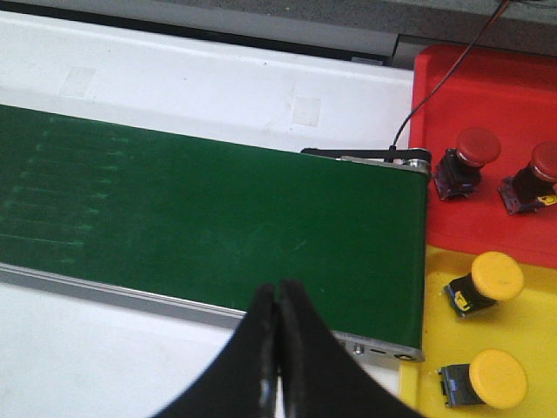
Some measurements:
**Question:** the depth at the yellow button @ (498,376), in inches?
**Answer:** The depth is 11.2 in.

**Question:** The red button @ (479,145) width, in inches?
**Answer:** Best guess: 1.4 in.

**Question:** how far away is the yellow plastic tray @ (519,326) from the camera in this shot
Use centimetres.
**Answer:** Estimated at 37.3 cm.

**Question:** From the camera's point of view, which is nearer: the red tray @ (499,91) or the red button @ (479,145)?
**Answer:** Going with the red button.

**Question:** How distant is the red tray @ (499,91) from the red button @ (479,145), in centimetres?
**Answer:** Roughly 17.0 cm.

